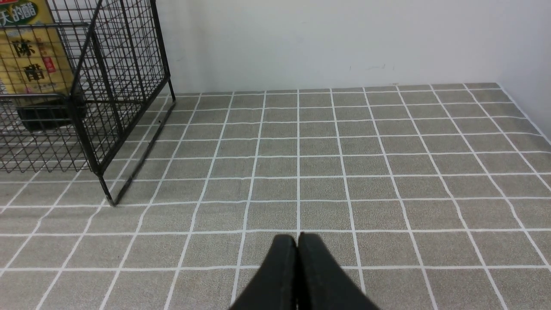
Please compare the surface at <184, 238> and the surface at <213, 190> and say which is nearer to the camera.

Measured from the camera, the closer of the surface at <184, 238> and the surface at <213, 190> is the surface at <184, 238>.

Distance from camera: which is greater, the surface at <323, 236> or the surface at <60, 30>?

In this photo, of the surface at <323, 236> and the surface at <60, 30>, the more distant one is the surface at <60, 30>.

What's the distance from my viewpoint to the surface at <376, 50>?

The surface at <376, 50> sits 56.1 centimetres from the camera.

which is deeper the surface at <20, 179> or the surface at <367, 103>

Between the surface at <20, 179> and the surface at <367, 103>, the greater distance from the camera belongs to the surface at <367, 103>.

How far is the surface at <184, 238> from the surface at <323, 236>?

The surface at <184, 238> and the surface at <323, 236> are 12.5 centimetres apart.

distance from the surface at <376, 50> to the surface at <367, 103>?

The estimated distance from the surface at <367, 103> to the surface at <376, 50> is 8.1 centimetres.

